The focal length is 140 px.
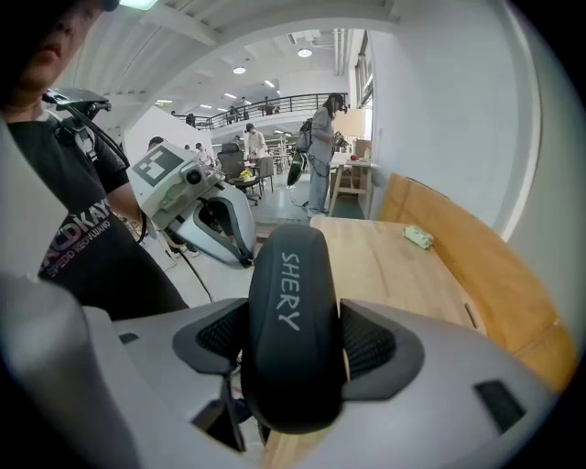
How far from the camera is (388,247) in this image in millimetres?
611

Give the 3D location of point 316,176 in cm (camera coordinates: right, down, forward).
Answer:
(24.8, -60.6, 143.6)

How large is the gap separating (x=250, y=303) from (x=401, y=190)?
1371 millimetres

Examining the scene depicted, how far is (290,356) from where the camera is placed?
67 mm

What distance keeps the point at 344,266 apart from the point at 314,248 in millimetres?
481

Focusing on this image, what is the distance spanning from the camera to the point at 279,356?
0.220 feet

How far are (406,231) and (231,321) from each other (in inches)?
34.86

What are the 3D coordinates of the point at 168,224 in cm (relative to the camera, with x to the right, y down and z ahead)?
(-14.5, -0.8, 12.7)

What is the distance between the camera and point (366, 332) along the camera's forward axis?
67mm

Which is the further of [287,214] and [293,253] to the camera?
[287,214]

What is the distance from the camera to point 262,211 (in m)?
2.241

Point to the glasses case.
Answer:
[291, 321]

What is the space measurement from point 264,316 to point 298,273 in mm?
39

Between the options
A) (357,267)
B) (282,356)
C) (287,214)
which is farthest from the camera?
(287,214)

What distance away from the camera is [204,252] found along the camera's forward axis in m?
0.122

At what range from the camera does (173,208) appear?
0.129 m

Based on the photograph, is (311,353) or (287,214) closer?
(311,353)

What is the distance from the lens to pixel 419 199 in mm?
753
